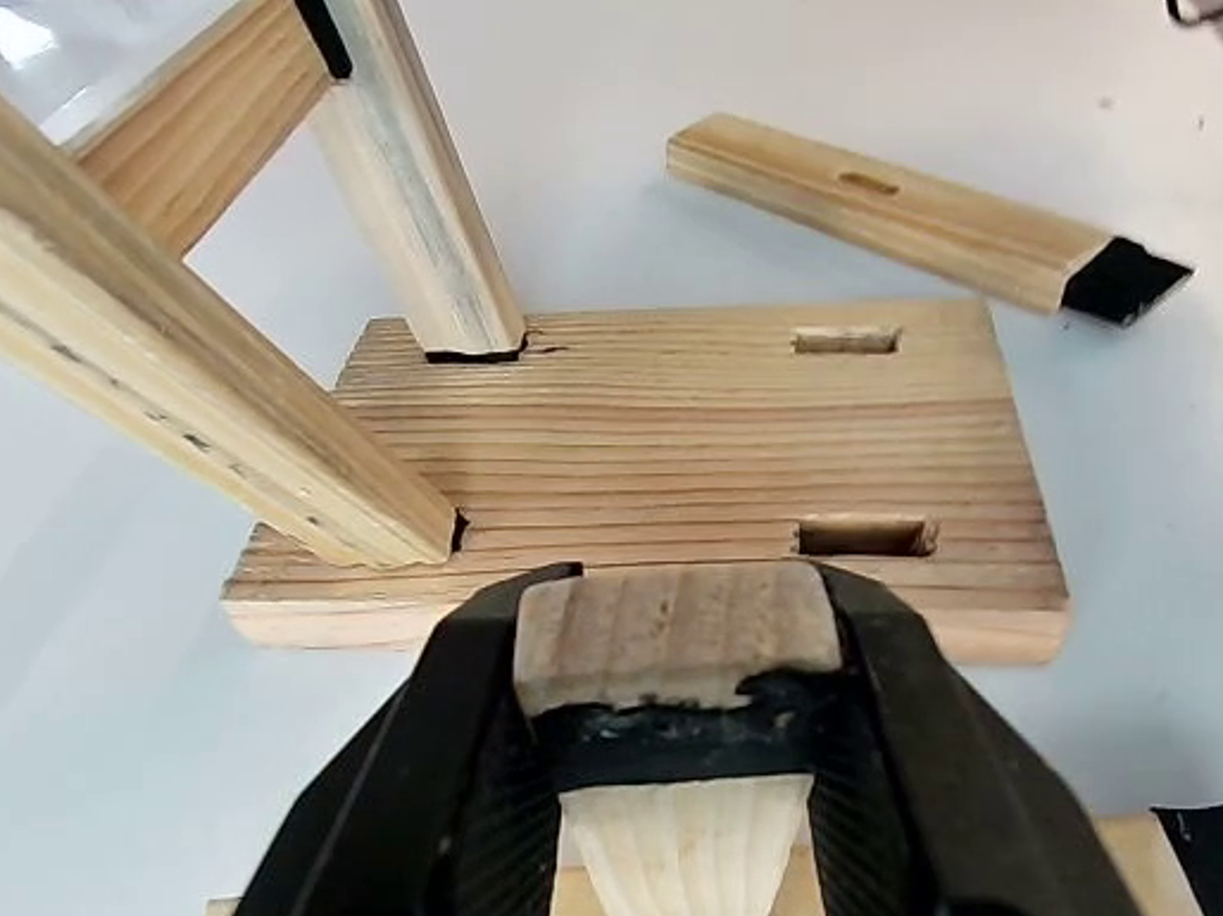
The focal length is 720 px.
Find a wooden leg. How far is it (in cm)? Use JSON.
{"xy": [381, 127], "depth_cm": 21.2}
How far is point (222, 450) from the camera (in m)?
0.155
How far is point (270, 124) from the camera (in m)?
0.178
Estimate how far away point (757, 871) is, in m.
0.097
